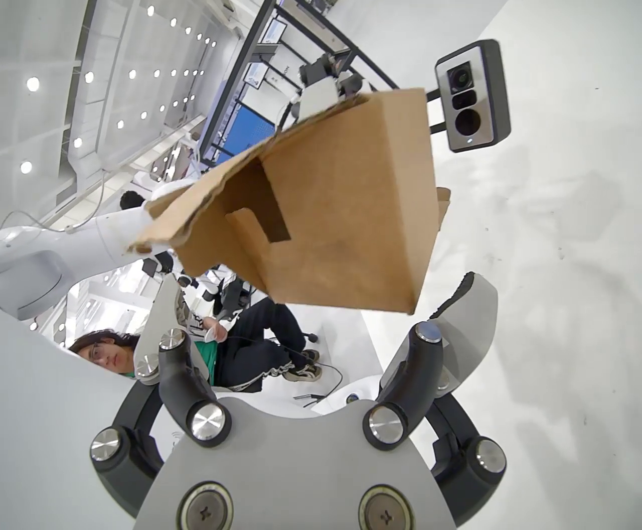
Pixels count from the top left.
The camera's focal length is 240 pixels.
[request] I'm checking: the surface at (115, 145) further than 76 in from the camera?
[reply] yes
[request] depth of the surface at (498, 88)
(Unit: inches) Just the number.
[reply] 5.7
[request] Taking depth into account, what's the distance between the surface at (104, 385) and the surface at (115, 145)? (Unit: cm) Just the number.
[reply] 591.5
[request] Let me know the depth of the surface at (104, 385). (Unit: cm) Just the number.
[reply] 26.7
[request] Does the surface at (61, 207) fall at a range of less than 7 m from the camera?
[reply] yes
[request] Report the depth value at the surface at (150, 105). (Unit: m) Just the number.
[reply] 4.781
